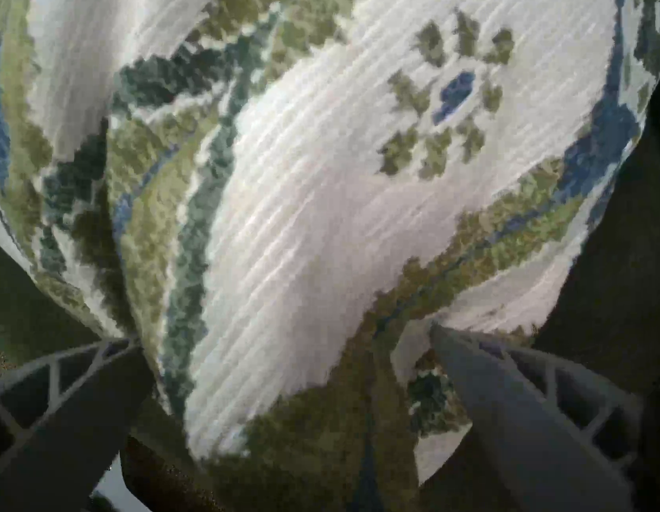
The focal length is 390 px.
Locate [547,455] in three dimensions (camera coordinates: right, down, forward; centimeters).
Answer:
(4.0, 3.7, 6.8)

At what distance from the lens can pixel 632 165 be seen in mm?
248

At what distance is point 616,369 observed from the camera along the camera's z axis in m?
0.187

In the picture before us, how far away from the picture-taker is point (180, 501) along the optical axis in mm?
609

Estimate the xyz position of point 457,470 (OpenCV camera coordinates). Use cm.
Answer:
(6.2, 10.4, 18.3)

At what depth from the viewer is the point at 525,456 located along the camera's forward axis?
0.075 meters

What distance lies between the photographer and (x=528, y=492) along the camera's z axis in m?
0.073

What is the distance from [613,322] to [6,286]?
395 millimetres

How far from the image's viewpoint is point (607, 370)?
18.7cm

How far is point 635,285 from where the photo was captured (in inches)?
8.08

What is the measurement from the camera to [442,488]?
0.183 meters

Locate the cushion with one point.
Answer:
[321,117]
